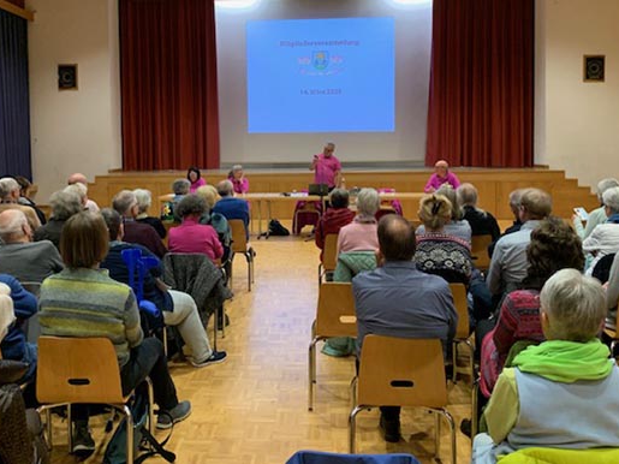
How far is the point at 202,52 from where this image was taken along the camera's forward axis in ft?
43.4

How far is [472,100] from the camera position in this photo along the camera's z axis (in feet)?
43.2

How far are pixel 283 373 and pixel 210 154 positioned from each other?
30.6 feet

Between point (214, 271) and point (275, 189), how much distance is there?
780cm

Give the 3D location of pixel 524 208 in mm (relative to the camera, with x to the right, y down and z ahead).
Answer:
(1255, -137, 4274)

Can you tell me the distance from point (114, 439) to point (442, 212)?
83.0 inches

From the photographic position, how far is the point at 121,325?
2945 millimetres

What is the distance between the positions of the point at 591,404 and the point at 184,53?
40.2 ft

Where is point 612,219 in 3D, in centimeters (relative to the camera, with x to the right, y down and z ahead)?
(200, -8, 485)

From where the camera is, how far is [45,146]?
42.7 feet

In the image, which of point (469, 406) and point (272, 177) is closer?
point (469, 406)

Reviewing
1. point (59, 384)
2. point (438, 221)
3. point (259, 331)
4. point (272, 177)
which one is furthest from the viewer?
point (272, 177)

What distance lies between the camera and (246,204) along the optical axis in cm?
736

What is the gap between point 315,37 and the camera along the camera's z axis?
1300 cm

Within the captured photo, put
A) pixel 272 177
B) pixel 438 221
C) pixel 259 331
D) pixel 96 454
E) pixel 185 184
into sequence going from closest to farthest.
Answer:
pixel 96 454 → pixel 438 221 → pixel 259 331 → pixel 185 184 → pixel 272 177

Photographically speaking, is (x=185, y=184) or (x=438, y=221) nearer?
(x=438, y=221)

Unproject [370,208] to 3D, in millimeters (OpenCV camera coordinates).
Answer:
(413, -158, 4912)

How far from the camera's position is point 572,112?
12.6m

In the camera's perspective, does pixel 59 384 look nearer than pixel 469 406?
Yes

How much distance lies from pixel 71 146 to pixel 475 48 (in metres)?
7.44

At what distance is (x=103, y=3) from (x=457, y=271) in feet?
34.8

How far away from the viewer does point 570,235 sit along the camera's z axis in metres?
2.89

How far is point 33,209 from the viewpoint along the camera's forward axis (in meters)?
5.64
